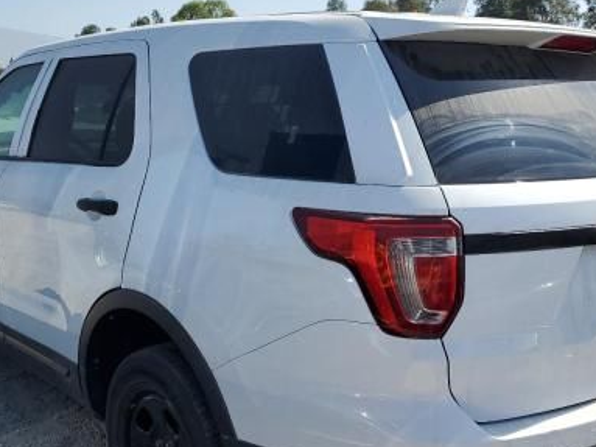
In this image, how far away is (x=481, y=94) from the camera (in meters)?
2.15

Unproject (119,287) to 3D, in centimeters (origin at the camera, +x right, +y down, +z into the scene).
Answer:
(-65, 23, 272)

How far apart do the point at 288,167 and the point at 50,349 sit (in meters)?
1.71

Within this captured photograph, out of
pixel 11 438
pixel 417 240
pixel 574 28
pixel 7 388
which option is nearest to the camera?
pixel 417 240

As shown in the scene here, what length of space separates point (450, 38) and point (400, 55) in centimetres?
18

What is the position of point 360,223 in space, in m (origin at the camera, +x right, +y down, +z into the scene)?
(0.16, 0.00, 1.93)

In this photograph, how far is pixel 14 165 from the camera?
359 centimetres

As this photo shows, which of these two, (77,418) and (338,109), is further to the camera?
(77,418)

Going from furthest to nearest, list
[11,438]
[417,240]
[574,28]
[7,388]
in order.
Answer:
[7,388], [11,438], [574,28], [417,240]

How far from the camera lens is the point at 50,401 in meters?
4.15

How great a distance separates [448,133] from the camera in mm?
2026

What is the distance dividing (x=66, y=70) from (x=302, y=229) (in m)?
1.90

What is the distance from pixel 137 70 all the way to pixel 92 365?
1.17m

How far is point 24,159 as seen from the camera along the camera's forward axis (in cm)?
354

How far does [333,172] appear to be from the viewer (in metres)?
2.06

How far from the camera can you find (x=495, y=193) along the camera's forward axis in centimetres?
194

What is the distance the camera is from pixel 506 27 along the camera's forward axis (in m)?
2.23

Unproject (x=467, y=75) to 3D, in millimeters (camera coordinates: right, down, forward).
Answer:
(490, -426, 2175)

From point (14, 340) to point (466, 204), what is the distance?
2.57m

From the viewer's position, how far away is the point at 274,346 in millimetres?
2087

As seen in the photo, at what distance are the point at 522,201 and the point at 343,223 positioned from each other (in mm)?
468

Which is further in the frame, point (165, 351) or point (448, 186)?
point (165, 351)

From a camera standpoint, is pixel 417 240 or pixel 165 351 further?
pixel 165 351
